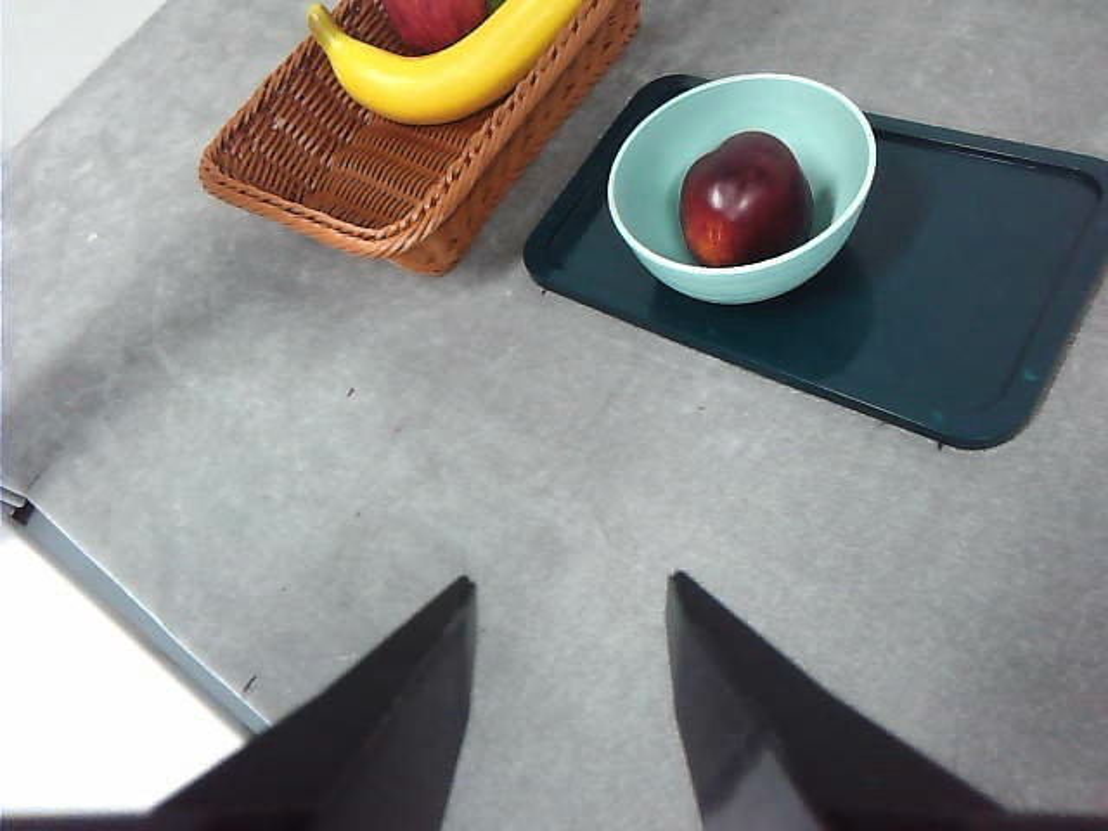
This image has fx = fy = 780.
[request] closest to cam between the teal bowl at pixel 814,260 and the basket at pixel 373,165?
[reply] the teal bowl
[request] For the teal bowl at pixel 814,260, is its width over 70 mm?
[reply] yes
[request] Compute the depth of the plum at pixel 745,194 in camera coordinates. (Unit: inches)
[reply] 13.8 in
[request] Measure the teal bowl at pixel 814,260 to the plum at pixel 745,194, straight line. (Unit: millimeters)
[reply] 43 mm
